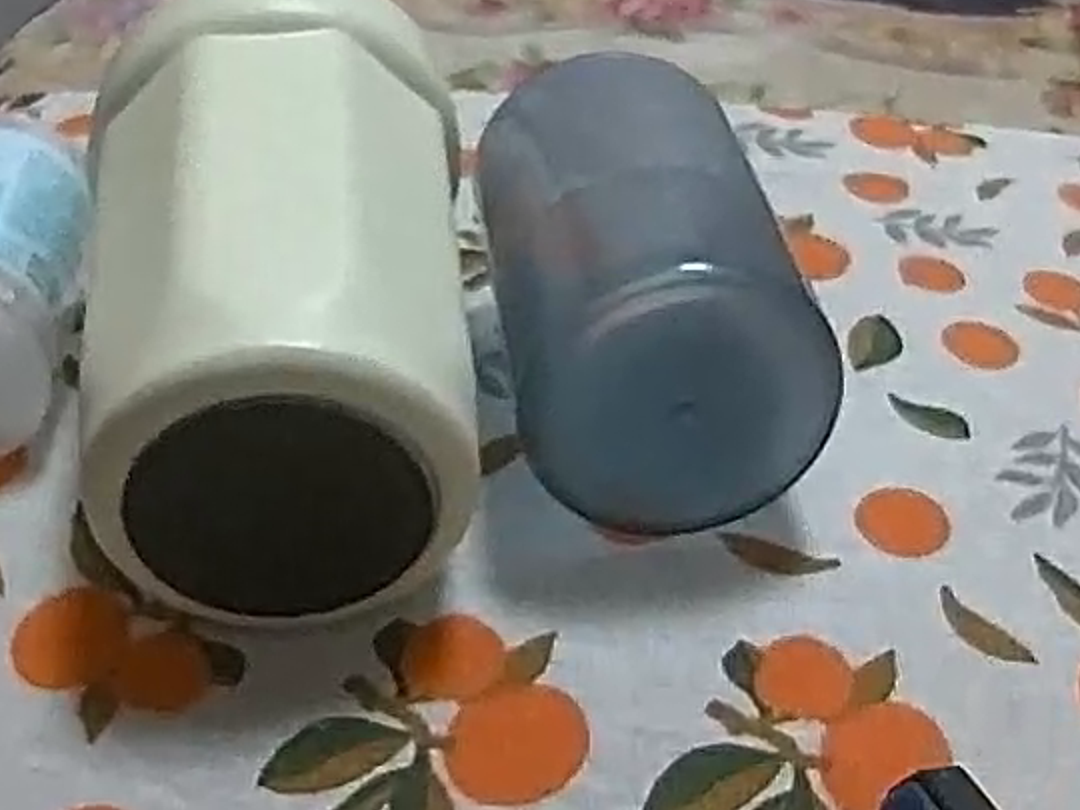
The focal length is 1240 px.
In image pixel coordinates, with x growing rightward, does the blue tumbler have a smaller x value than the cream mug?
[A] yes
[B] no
B
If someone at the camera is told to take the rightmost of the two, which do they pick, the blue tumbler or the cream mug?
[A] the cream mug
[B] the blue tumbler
B
